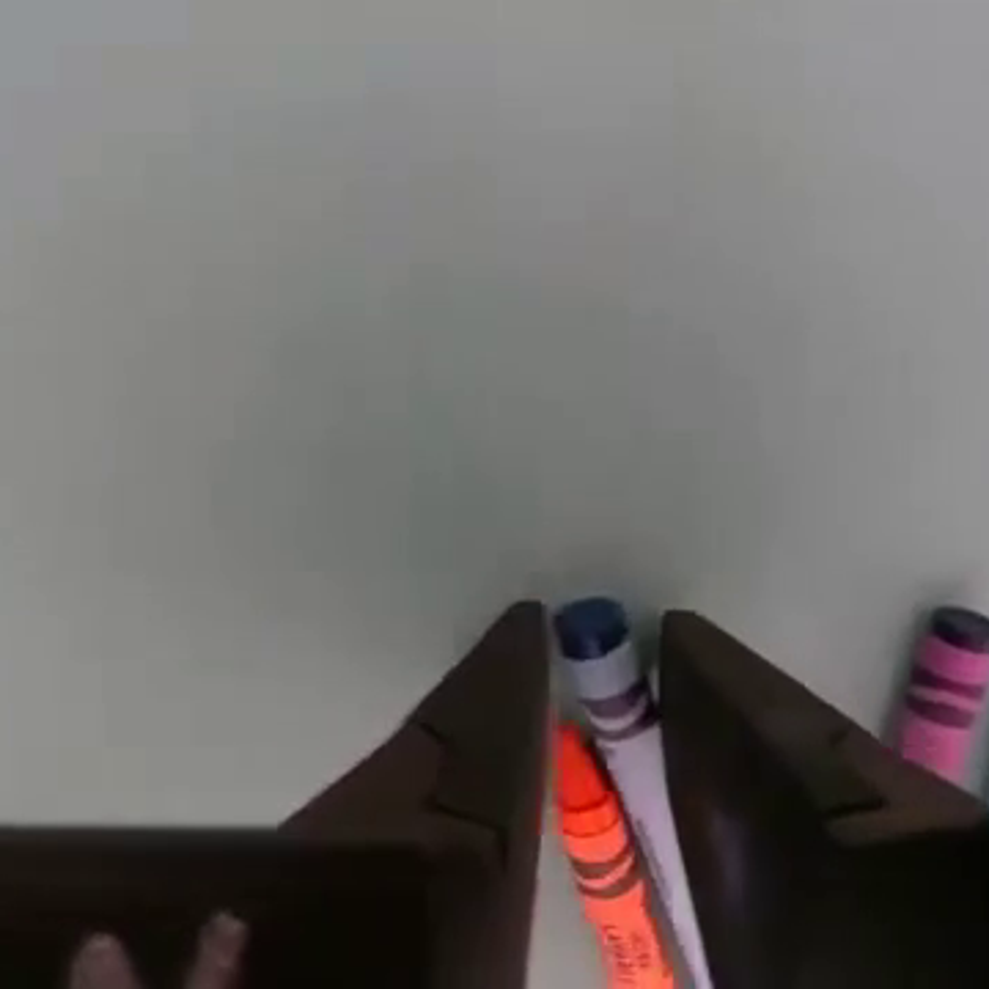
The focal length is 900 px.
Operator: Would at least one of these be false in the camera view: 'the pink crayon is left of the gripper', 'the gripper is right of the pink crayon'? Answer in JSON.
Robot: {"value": "yes"}
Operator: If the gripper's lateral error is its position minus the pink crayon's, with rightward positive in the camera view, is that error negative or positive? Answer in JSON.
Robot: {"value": "negative"}
